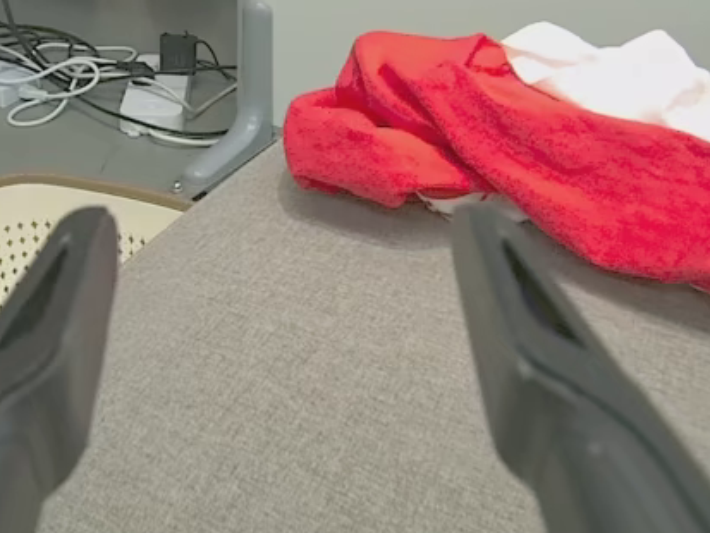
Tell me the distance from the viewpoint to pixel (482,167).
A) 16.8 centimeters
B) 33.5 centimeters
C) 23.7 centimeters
B) 33.5 centimeters
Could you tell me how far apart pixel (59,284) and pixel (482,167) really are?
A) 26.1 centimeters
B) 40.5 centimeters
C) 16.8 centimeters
A) 26.1 centimeters
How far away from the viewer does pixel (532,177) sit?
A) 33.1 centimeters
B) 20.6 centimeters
A) 33.1 centimeters
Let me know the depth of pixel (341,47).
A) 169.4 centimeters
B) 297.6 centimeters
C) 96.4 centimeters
C) 96.4 centimeters
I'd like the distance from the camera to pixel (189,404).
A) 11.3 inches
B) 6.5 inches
A) 11.3 inches
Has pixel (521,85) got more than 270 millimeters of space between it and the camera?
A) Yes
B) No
A) Yes
